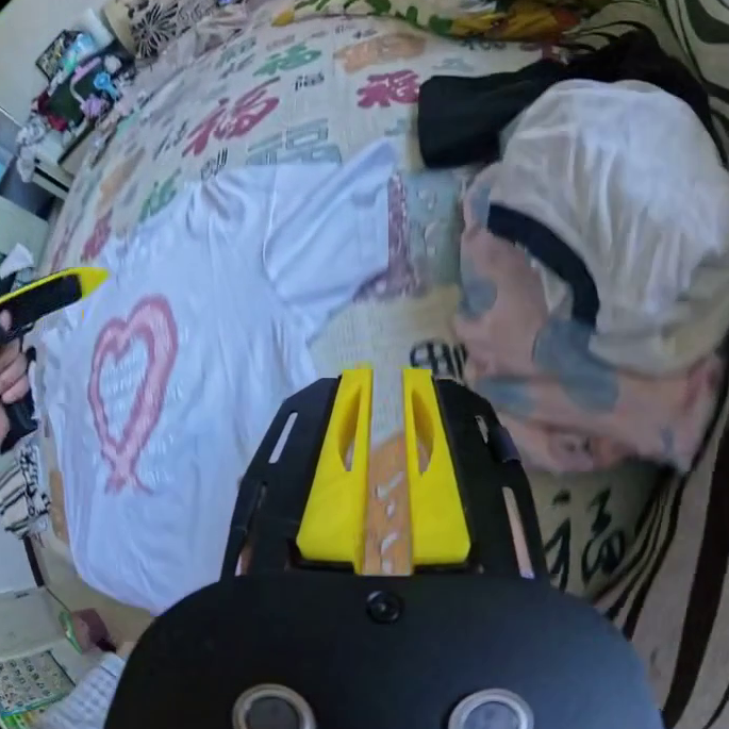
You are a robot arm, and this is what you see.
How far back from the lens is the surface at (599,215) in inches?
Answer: 4.5 in
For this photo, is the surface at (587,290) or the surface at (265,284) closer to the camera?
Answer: the surface at (587,290)
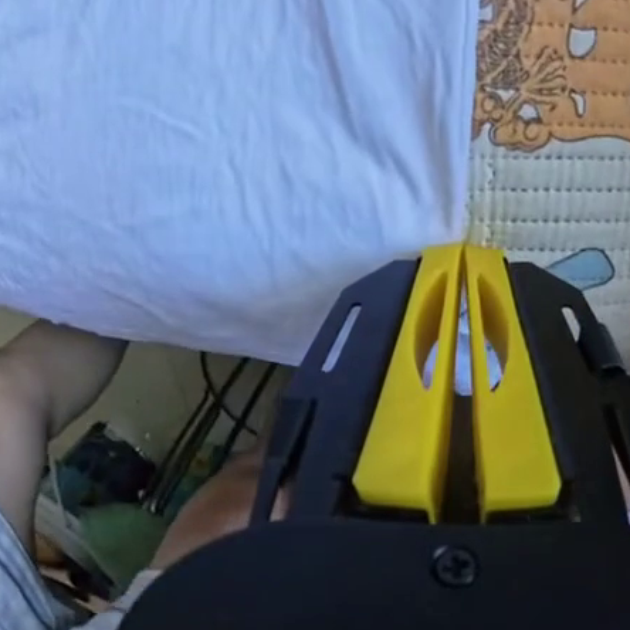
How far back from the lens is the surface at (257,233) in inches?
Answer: 6.7 in
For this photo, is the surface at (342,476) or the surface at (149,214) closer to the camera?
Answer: the surface at (342,476)
